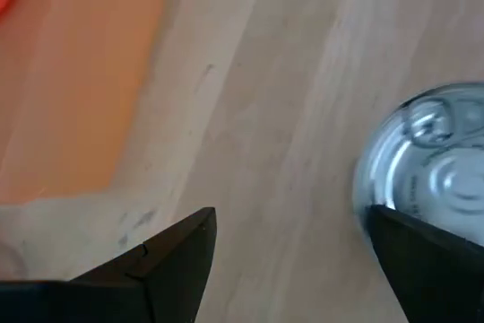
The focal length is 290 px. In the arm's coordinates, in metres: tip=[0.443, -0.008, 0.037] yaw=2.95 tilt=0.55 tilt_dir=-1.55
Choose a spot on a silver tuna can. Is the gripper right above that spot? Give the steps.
Silver tuna can: at (453, 165)
Spot straight below the gripper: (296, 216)
Offset right in the image ≈ 0.061 m
Offset up in the image ≈ 0.018 m
Image right, in the arm's axes = (cos(yaw), sin(yaw)) = (cos(2.95), sin(2.95)) = (-0.982, 0.190)
Image up, in the arm's axes = (-sin(yaw), cos(yaw)) = (-0.190, -0.982)
Move = offset right * image right + offset up * image up = 0.061 * (-0.982, 0.190) + 0.018 * (-0.190, -0.982) = (-0.063, -0.006) m
Target = tip + move = (0.443, -0.008) + (-0.063, -0.006) = (0.380, -0.014) m
Length of the move = sqrt((-0.063)^2 + (-0.006)^2) = 0.063 m
Lined up (within 0.02 m)? 0.063 >= 0.02, so no
